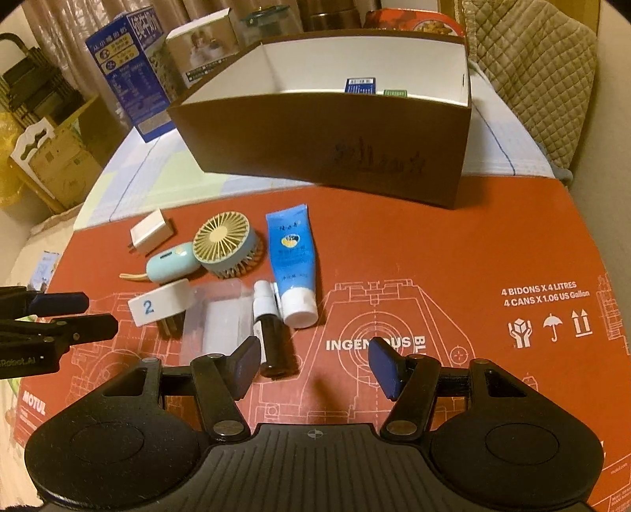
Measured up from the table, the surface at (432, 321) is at 0 in.
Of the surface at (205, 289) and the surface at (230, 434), the surface at (230, 434) is higher.
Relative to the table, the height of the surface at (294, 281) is 1 in.
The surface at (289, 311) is 1 in above the table.
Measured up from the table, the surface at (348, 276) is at 0 in.
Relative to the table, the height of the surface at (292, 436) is 6 in.
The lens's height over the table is 9 in.
